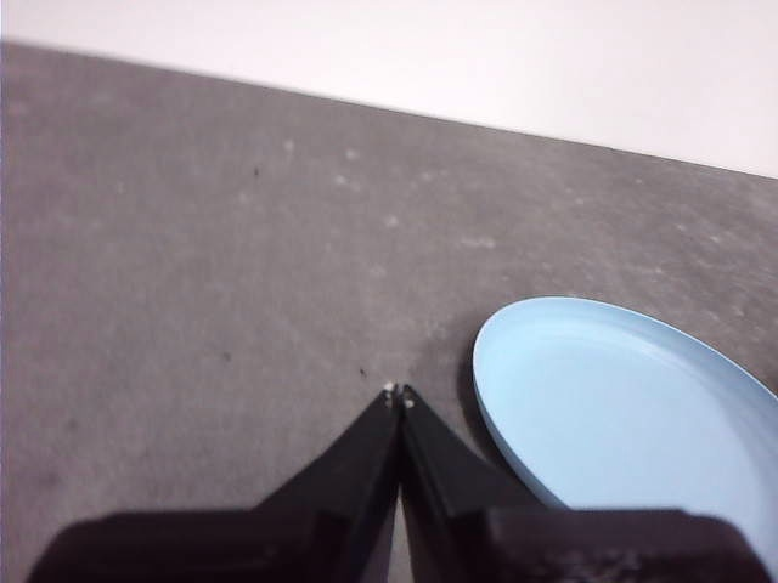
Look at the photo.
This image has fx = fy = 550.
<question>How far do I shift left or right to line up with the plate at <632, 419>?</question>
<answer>Best guess: 13.8 centimetres right.</answer>
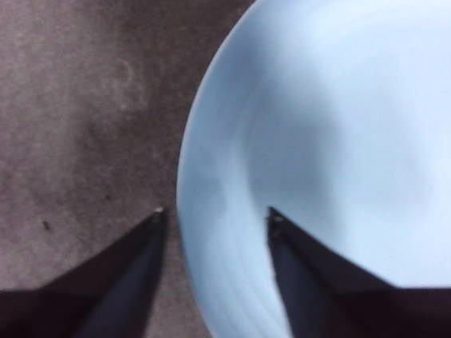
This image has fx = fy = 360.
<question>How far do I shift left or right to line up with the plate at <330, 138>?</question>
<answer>Best guess: 5.0 centimetres right.</answer>
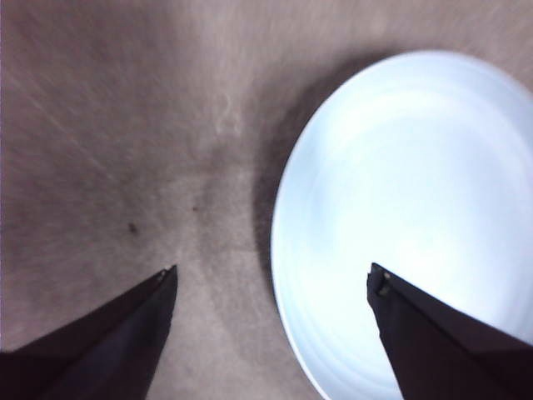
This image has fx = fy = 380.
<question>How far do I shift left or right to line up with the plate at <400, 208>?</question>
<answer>Best guess: 7.2 centimetres right.</answer>
